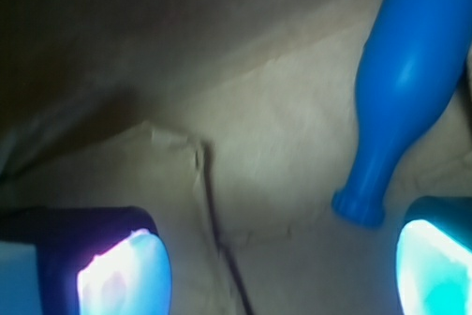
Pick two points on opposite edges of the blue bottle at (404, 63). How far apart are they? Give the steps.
Real span ≈ 3.2 cm
Edges: (364, 48), (457, 83)
Span in pixels = sqrt((457 - 364)^2 + (83 - 48)^2) = 99 px
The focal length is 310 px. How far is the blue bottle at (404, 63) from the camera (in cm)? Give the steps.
Distance from the camera = focal length * real span / span in pixels = 310 * 3.2 / 99 = 10.0 cm
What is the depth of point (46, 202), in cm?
12.6
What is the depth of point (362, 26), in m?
0.121
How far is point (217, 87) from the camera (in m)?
0.124
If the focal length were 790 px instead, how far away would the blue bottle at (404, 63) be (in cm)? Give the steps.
Distance from the camera = focal length * real span / span in pixels = 790 * 3.2 / 99 = 25.5 cm
